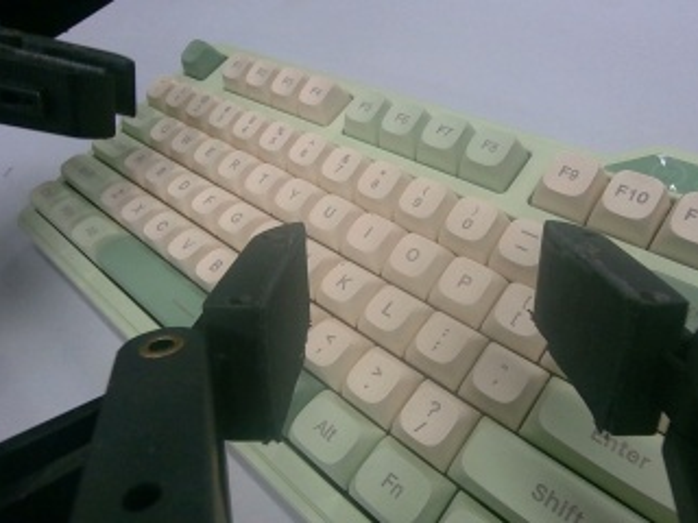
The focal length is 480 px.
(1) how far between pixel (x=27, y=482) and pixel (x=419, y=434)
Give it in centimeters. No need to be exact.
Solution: About 8cm
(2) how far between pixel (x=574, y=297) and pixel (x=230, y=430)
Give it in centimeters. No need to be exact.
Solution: About 6cm
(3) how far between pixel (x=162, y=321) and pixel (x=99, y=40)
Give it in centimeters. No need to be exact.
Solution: About 34cm
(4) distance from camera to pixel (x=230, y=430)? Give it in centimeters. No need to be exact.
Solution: About 8cm
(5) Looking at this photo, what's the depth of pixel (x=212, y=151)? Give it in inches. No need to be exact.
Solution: About 8in
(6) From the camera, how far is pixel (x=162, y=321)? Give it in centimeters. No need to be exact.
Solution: About 17cm
